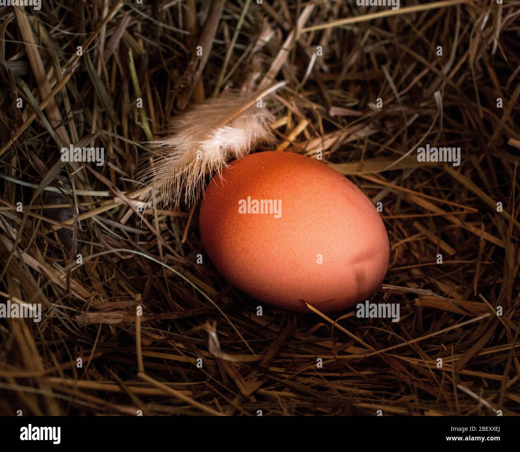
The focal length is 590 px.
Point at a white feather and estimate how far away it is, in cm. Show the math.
Location: (205, 145)
Edge pixels: (150, 187), (281, 85)
Size in the image = √((281 − 150)² + (187 − 85)²) = 166 px
True size ≈ 4.9 cm
Distance = focal length × true size / size in the image = 590 × 4.9 / 166 = 17.4 cm
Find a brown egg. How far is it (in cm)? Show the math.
Location: (293, 233)
Edge pixels: (206, 192), (384, 275)
Size in the image = √((384 − 206)² + (275 − 192)²) = 196 px
True size ≈ 5.4 cm
Distance = focal length × true size / size in the image = 590 × 5.4 / 196 = 16.3 cm
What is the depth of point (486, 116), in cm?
19.9
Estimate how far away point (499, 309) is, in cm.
17.2
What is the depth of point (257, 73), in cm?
20.5
